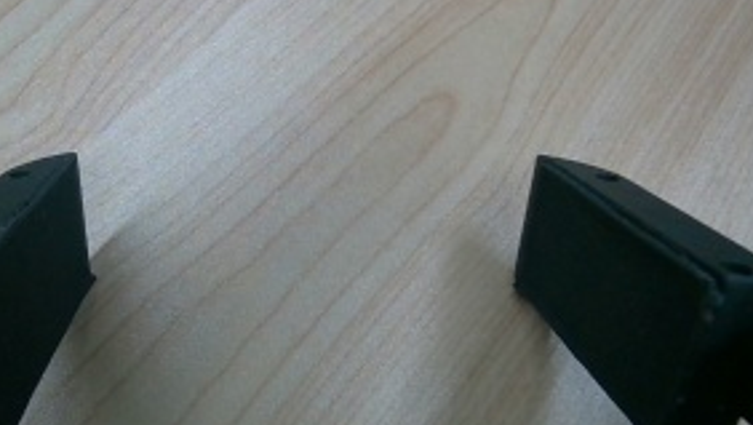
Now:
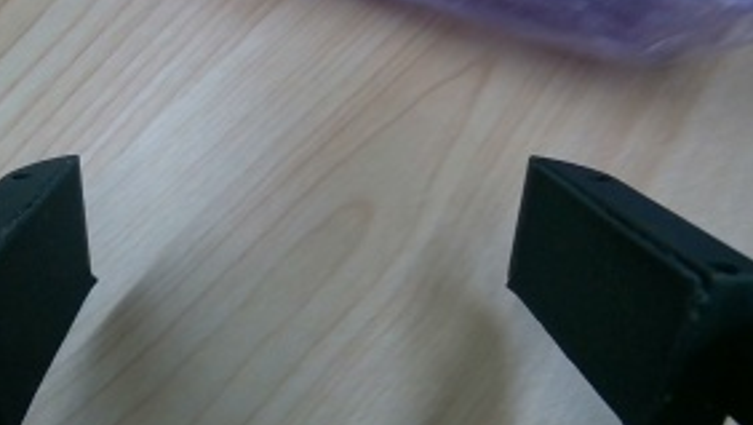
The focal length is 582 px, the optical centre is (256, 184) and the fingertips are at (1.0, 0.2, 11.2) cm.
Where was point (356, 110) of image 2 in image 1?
[439, 8]
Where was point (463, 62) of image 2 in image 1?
out of view
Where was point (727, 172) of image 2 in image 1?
out of view
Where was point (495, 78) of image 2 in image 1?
out of view
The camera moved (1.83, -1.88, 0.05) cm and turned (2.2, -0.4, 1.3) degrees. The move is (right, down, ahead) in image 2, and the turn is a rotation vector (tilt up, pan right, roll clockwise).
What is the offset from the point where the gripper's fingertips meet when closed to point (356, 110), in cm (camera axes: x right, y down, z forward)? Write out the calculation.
In image 1: (439, 8)
Lens distortion: small
With the camera's turn undone = (439, 8) rotated by (-2.2, 0.4, -1.3) degrees = (438, 28)
Parallax in x = 438 - 356 = 82 px
Pixels from centre = 438 - 256 = 182 px
Depth = (focal length * move right - pixels from centre * move ahead) / parallax = (582 * 1.83 - 182 * 0.05) / 82 = (1065.06 - 9.1) / 82 = 1055.96 / 82 = 12.9 cm
Right of the camera = (x - centre x) * depth / focal length = (356 - 256) * 12.9 / 582 = 2.2 cm
Down from the camera = (y - centre y) * depth / focal length = (110 - 184) * 12.9 / 582 = -1.6 cm
Offset = (right, down, depth) - fingertips = (2.2, -1.6, 12.9) - (1.0, 0.2, 11.2) = (1.2, -1.8, 1.7) cm
Between the fingers? no
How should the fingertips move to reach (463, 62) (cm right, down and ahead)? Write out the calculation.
In image 1: out of view, so can't triangulate
Depth ≈ 13.9 cm
Right of the camera = (x - centre x) * depth / focal length = (463 - 256) * 13.9 / 582 = 4.9 cm
Down from the camera = (y - centre y) * depth / focal length = (62 - 184) * 13.9 / 582 = -2.9 cm
Offset = (right, down, depth) - fingertips = (4.9, -2.9, 13.9) - (1.0, 0.2, 11.2) = (3.9, -3.1, 2.7) cm
Between the fingers? no
